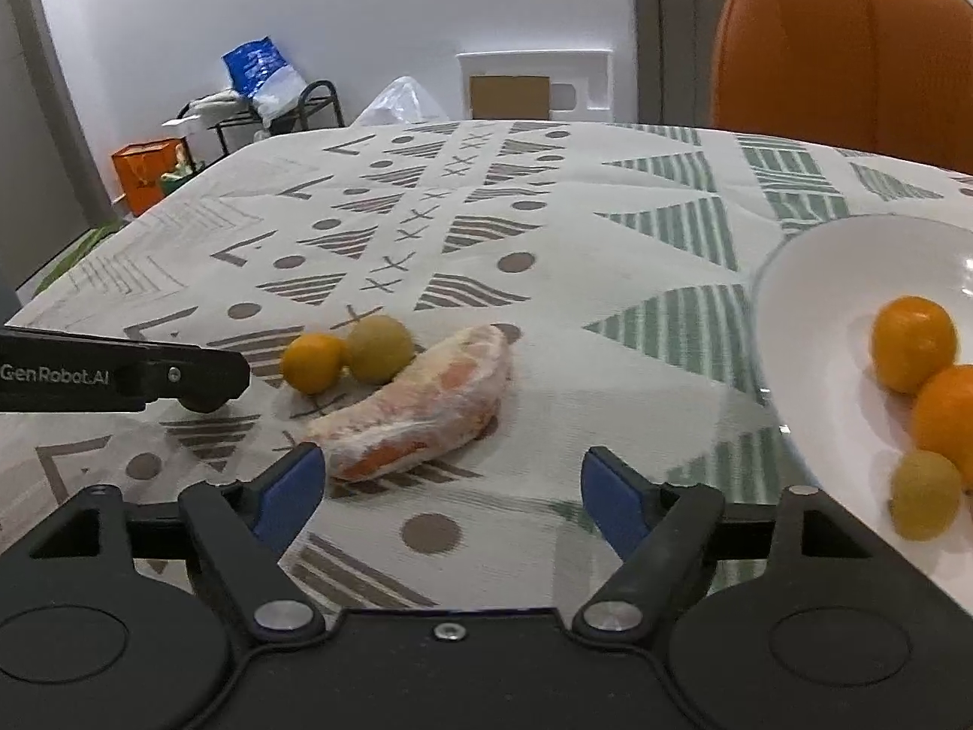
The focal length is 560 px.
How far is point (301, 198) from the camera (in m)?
0.379
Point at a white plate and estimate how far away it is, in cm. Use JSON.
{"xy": [819, 293], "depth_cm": 18.7}
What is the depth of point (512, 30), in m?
1.483
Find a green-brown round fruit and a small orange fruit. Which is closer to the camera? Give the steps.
Green-brown round fruit: at (381, 350), depth ≈ 21.3 cm
Small orange fruit: at (915, 340), depth ≈ 14.8 cm
Depths: 14.8 < 21.3
Answer: small orange fruit
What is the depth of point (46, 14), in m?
1.777
